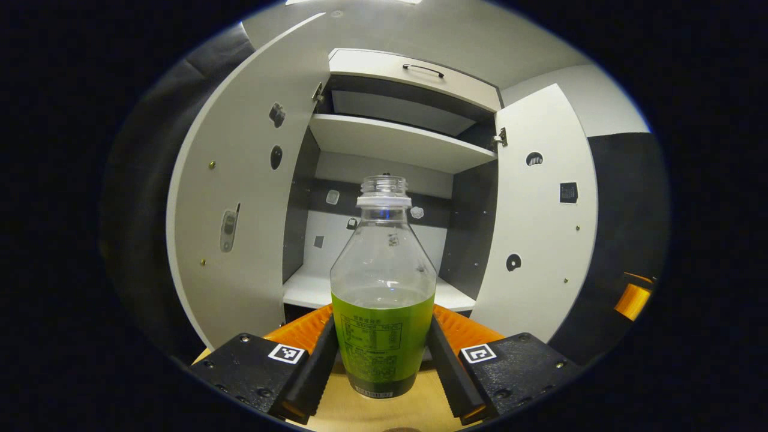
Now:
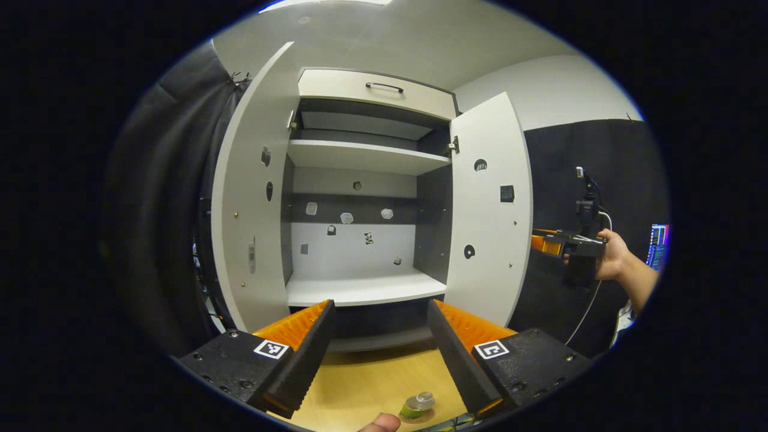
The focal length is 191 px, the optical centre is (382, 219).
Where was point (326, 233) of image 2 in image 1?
[345, 226]
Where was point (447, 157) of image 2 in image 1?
[492, 151]
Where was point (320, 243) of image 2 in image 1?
[337, 237]
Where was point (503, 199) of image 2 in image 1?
[563, 199]
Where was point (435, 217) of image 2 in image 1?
[470, 222]
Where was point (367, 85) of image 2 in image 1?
[404, 66]
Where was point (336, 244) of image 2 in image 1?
[355, 240]
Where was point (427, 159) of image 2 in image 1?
[469, 150]
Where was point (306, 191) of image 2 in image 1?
[330, 177]
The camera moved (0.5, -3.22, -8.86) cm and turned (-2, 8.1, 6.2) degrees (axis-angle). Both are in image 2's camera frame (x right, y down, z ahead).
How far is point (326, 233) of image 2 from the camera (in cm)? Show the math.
In image 1: (345, 226)
Lens distortion: small
With the camera's turn undone = (345, 226) rotated by (2, -8.1, -6.2) degrees = (317, 225)
Disparity in x = 317 - 326 = -9 px, too small to triangulate
Depth ≈ 65.8 cm
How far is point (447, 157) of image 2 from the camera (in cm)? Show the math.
In image 1: (492, 151)
Lens distortion: too large to triangulate
Depth ≈ 55.7 cm
